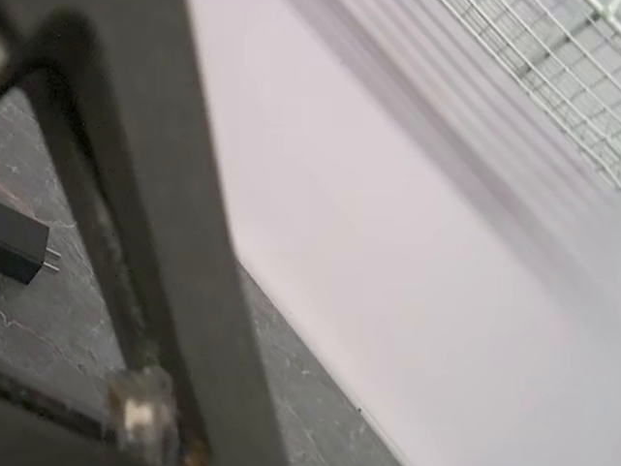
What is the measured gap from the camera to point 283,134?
59.6cm

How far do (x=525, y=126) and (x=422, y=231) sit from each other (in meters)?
0.099

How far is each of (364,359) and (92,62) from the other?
588 mm

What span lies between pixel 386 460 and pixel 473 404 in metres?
0.083

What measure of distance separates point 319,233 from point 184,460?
53.4 cm

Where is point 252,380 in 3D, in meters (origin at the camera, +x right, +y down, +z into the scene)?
(-0.007, 0.016, 0.075)

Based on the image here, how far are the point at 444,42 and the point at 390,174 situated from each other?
0.098 metres

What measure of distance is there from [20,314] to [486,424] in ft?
1.325

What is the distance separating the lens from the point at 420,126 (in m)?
0.570

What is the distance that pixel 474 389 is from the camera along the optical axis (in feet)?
2.000

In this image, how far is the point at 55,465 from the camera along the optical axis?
6.1 cm

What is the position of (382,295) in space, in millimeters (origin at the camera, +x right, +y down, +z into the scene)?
(54, 52, 610)

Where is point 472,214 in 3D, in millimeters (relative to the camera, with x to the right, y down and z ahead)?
(114, -11, 576)

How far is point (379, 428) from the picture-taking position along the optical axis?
620 millimetres

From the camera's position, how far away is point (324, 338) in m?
0.625

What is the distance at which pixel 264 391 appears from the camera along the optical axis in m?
0.077

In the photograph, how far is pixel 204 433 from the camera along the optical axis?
0.241 ft

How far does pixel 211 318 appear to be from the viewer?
70mm
